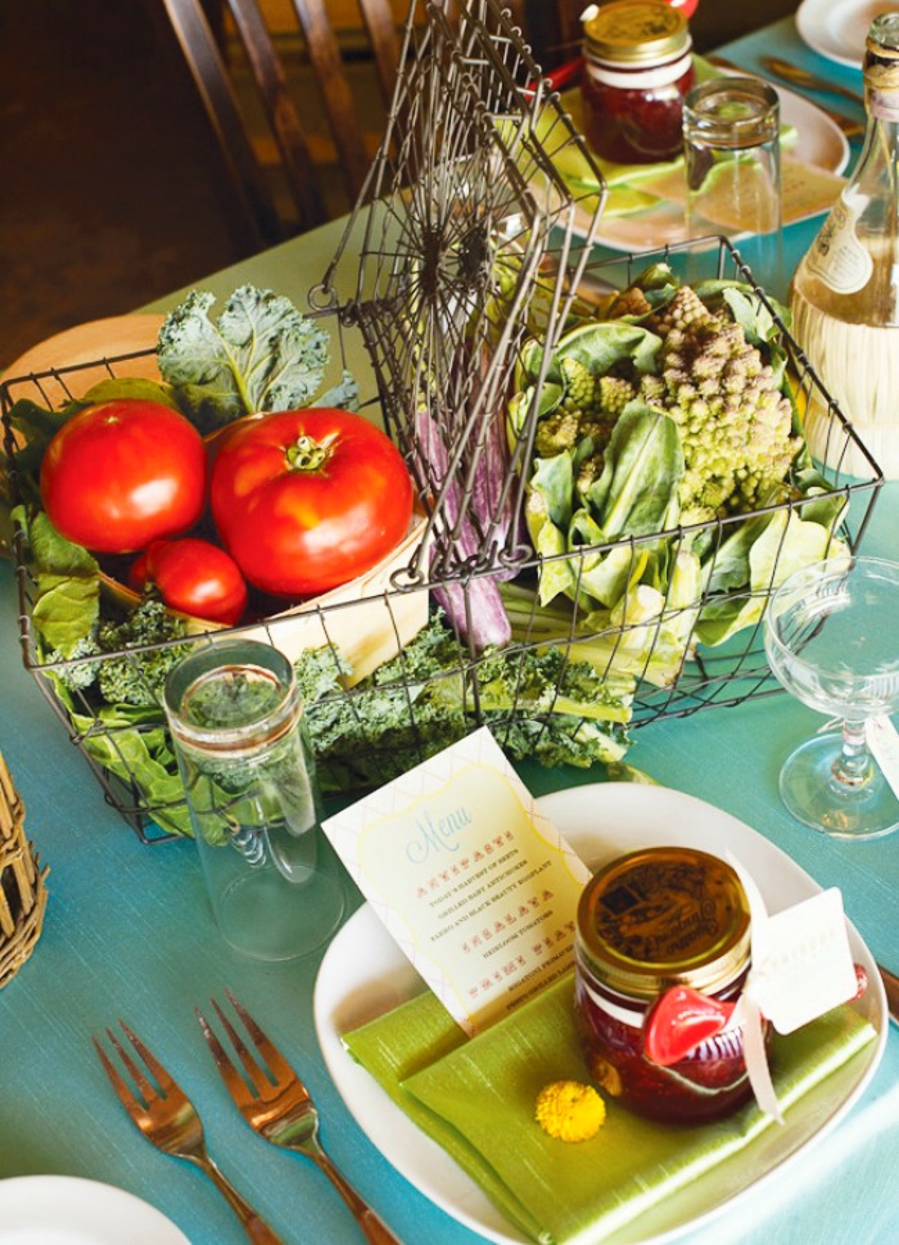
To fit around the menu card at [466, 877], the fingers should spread 7.9cm.
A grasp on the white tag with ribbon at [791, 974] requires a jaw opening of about 3.8cm.
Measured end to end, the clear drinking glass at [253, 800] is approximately 13.1cm.
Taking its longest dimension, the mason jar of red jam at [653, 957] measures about 9.8cm.
